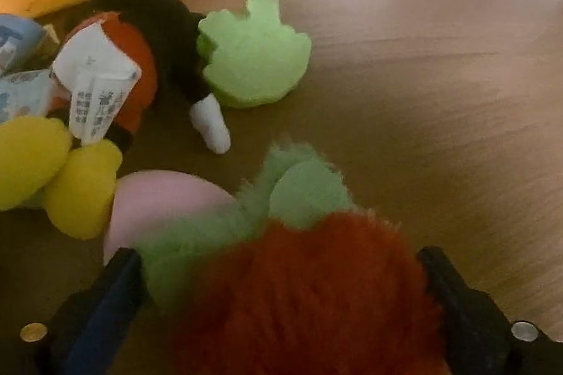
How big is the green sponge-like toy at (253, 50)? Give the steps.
Actual size ≈ 4.6 cm
Edges: (240, 14), (273, 102)
Size in pixels = √((273 − 240)² + (102 − 14)²) = 94 px
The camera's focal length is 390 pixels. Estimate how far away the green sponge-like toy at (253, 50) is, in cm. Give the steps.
Distance = focal length × actual size / size in pixels = 390 × 4.6 / 94 = 19.1 cm
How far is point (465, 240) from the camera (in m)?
0.149
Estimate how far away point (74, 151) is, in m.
0.113
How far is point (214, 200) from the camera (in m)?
0.127
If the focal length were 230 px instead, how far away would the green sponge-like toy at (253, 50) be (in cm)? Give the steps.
Distance = focal length × actual size / size in pixels = 230 × 4.6 / 94 = 11.3 cm
